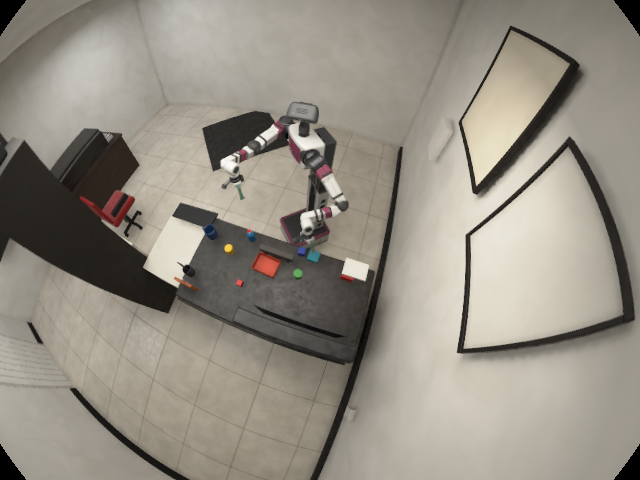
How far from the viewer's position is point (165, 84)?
3.19 m

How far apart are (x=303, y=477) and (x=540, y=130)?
10.186ft

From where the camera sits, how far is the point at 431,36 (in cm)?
169.5

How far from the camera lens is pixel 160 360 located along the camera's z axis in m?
1.78

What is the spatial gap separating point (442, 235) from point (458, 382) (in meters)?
0.86

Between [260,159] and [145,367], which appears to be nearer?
[145,367]

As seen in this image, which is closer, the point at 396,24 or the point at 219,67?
the point at 396,24

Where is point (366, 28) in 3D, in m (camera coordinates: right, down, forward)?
(0.563, -2.559, 1.885)

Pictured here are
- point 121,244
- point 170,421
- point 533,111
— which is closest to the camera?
point 533,111

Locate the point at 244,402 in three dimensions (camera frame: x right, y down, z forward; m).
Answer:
(-0.731, 1.574, 1.741)

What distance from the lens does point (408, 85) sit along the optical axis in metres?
2.41

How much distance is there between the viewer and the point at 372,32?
1.91 meters

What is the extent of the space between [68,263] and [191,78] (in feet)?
13.11

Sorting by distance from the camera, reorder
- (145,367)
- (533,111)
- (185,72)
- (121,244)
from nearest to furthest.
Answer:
(533,111) → (121,244) → (145,367) → (185,72)

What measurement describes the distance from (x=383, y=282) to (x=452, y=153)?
139.9 cm

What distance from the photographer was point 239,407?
1710mm

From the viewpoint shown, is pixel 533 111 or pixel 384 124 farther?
pixel 384 124

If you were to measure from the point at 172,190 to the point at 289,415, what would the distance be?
10.240 feet

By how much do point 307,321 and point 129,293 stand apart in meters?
1.49

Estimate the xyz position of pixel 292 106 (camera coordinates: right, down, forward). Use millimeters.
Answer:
(-146, -708, 1066)

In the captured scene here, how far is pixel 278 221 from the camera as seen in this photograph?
103.25 inches

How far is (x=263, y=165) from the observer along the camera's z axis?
9.788 ft

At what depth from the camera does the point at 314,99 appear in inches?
121.30
